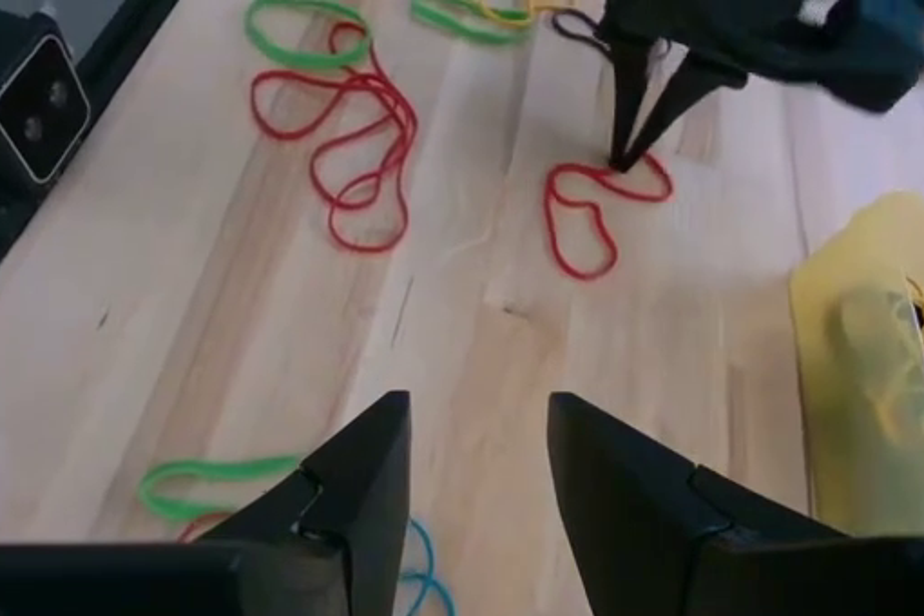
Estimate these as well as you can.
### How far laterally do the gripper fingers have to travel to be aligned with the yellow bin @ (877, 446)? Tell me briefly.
From here, 180 millimeters right.

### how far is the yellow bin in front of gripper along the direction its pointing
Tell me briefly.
Roughly 123 millimeters ahead of the tips.

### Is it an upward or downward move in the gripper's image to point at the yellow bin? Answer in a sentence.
Move down in the image.

